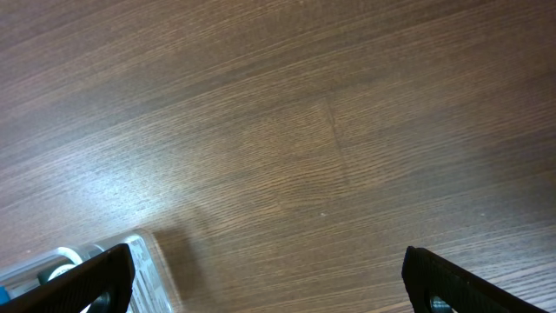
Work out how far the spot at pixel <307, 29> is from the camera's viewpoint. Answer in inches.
It's about 11.8 in away.

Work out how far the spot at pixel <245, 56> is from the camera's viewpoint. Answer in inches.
It's about 12.1 in away.

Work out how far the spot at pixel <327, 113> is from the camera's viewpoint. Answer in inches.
It's about 11.7 in away.

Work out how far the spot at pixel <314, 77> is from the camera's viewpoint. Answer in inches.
It's about 11.8 in away.

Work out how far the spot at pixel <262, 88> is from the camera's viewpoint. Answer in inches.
It's about 12.0 in away.

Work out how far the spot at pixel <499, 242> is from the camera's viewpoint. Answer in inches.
It's about 10.8 in away.

